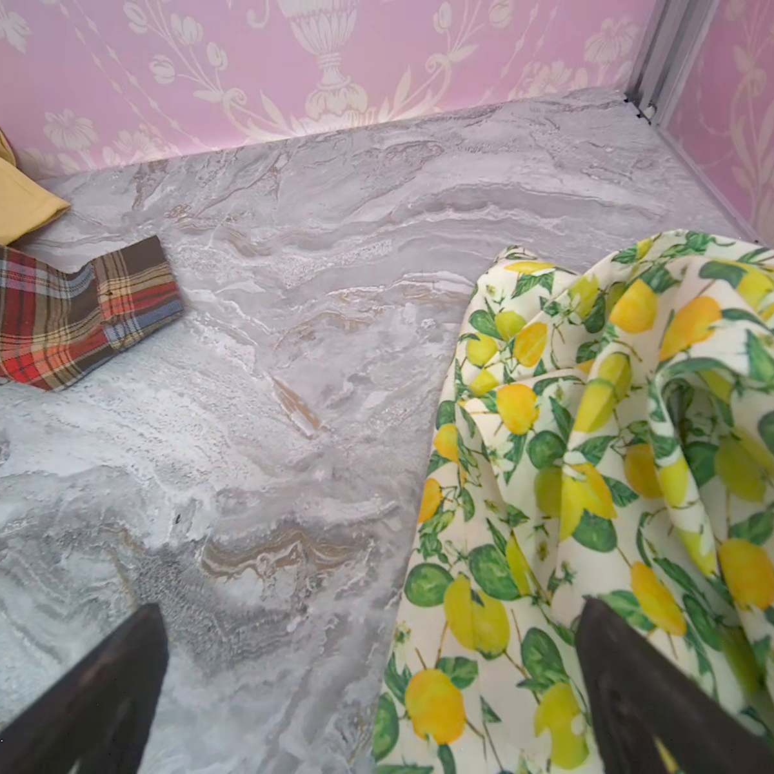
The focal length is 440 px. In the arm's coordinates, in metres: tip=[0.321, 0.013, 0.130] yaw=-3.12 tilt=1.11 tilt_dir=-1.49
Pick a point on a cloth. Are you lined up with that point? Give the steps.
Cloth: at (745, 571)
Spot straight below the gripper: (392, 670)
Gap right in the picture ≈ 0.129 m
Gap up in the picture ≈ 0.023 m
Picture right, in the arm's axes = (cos(yaw), sin(yaw)) = (cos(-3.12), sin(-3.12)) = (-1.000, -0.022)
Picture up, in the arm's axes = (-sin(yaw), cos(yaw)) = (0.022, -1.000)
Move = gap right * picture right + gap up * picture up = 0.129 * (-1.000, -0.022) + 0.023 * (0.022, -1.000) = (-0.128, -0.026) m
Goal = tip + move = (0.321, 0.013) + (-0.128, -0.026) = (0.193, -0.013) m
Length of the move = sqrt((-0.128)^2 + (-0.026)^2) = 0.131 m
Lined up (within 0.02 m)? 0.131 >= 0.02, so no
